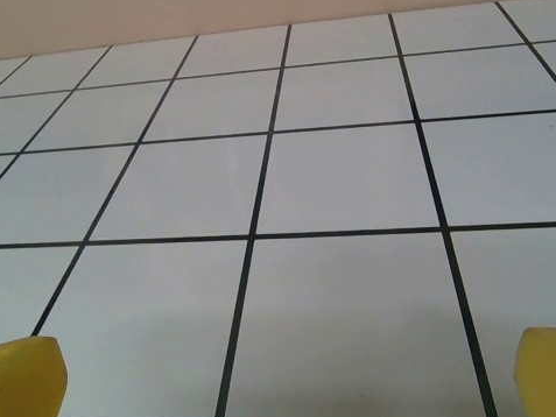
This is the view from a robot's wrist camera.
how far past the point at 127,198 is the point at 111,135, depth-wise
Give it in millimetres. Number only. 62
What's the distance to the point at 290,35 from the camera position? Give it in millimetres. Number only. 445
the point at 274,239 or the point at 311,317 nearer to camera point at 311,317
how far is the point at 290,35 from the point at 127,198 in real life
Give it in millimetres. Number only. 249
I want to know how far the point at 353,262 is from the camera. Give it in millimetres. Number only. 226
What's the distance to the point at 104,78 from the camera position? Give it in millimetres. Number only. 436
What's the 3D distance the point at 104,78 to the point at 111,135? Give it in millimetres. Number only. 114
